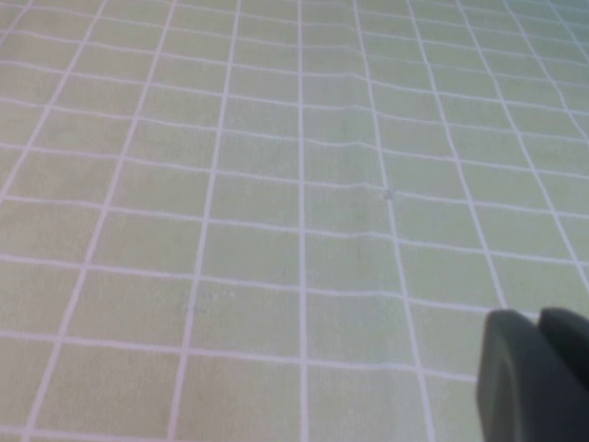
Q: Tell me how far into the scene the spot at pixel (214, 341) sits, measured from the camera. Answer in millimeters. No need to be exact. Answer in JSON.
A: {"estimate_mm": 280}
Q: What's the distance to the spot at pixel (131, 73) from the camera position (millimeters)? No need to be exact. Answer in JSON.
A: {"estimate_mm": 431}
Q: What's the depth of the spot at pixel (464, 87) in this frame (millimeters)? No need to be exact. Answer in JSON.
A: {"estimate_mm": 486}
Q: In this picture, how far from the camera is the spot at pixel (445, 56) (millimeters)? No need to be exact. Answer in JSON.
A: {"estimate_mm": 519}
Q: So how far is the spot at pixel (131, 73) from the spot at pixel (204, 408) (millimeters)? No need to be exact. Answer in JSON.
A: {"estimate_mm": 258}
